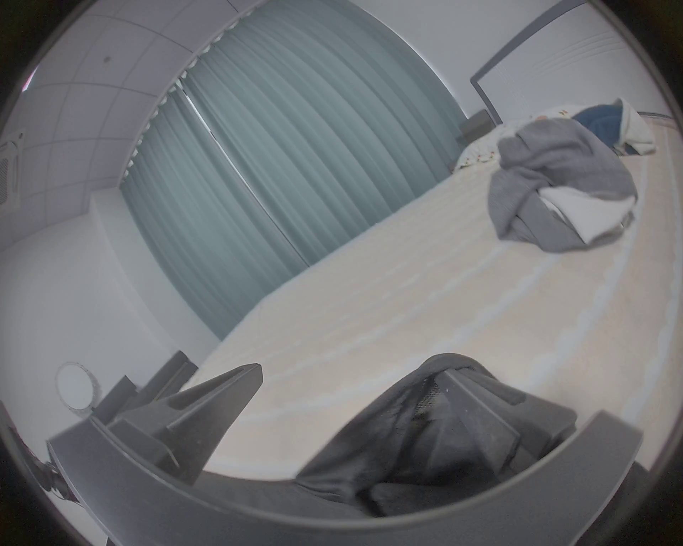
What's the distance to pixel (x=402, y=243) from the camera position? Answer in meters. Tell me briefly. -> Its depth is about 0.49 metres.
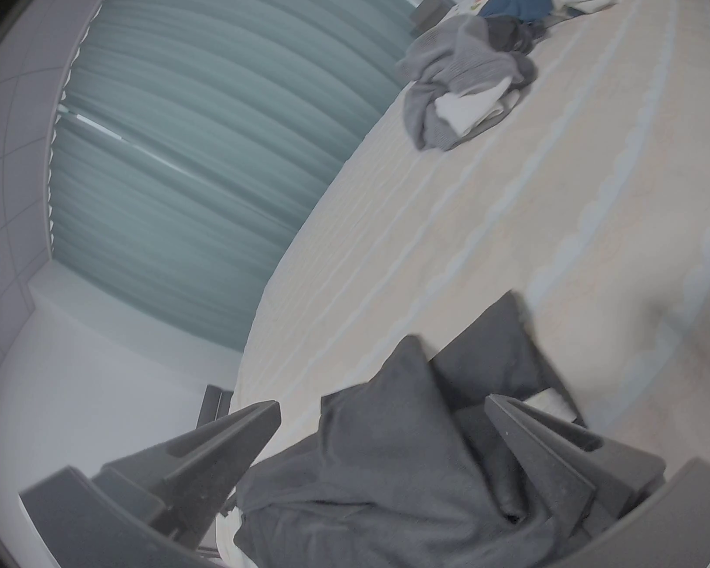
What's the distance to pixel (x=526, y=376) from the camera position? Answer in meters. Tell me briefly. -> Its depth is about 0.10 metres.
